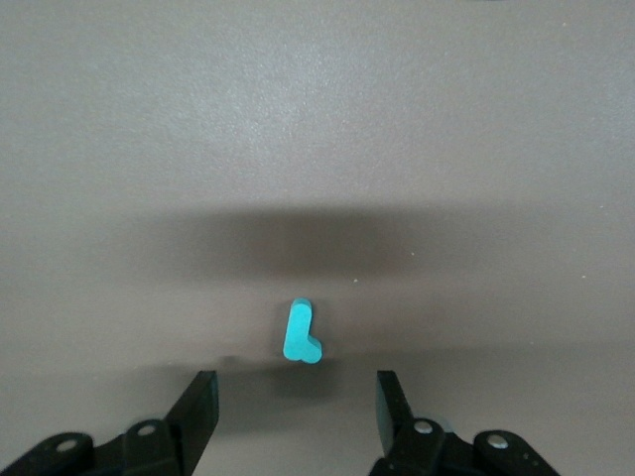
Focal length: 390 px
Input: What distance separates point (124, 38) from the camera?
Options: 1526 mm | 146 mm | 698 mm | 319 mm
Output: 146 mm
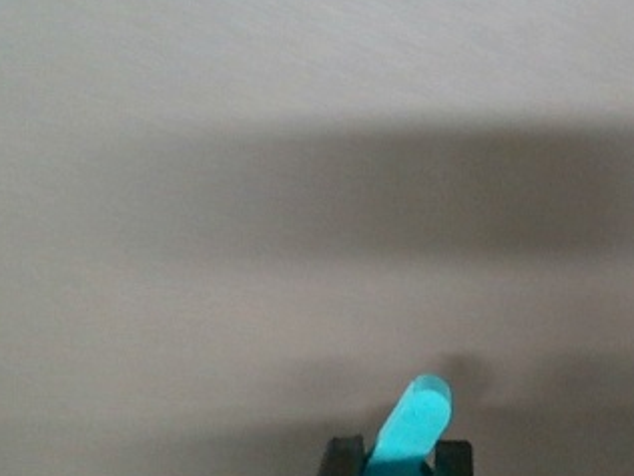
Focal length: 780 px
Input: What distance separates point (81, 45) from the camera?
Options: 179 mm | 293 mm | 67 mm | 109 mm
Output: 179 mm
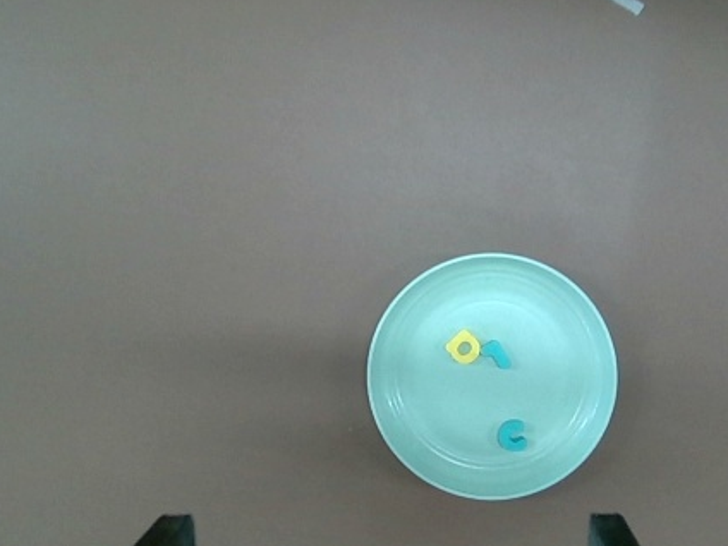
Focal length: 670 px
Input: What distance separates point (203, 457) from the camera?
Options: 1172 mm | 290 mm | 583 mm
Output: 583 mm
